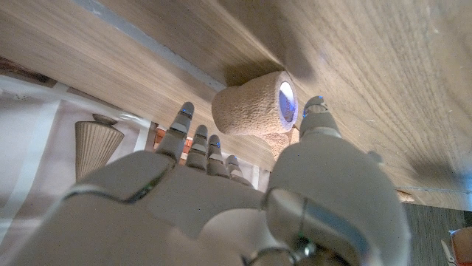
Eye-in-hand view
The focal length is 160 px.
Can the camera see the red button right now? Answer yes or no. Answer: No.
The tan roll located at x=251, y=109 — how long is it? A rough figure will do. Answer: 3 inches.
